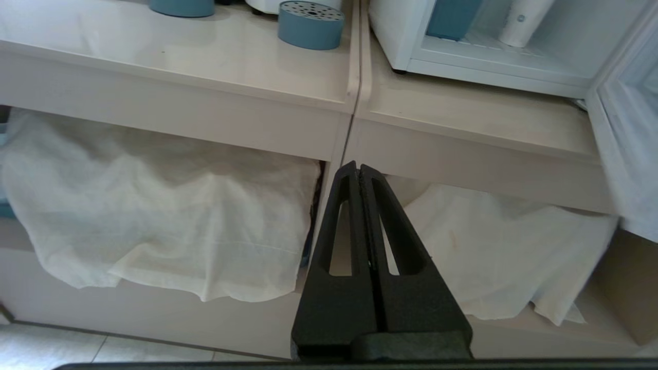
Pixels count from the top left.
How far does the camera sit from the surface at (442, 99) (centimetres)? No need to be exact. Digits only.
52
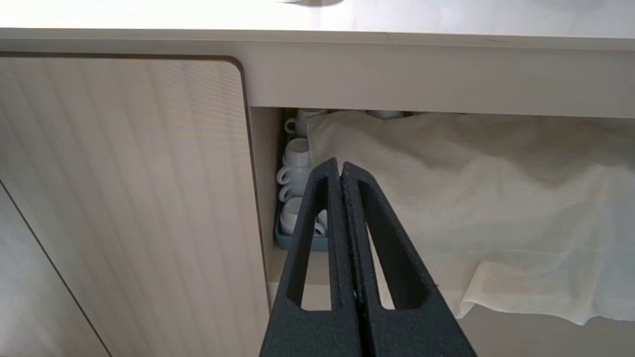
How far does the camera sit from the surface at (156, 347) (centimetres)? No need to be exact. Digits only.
101
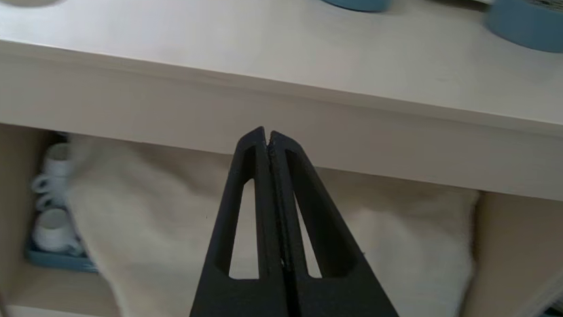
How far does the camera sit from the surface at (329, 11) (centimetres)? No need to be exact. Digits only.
60
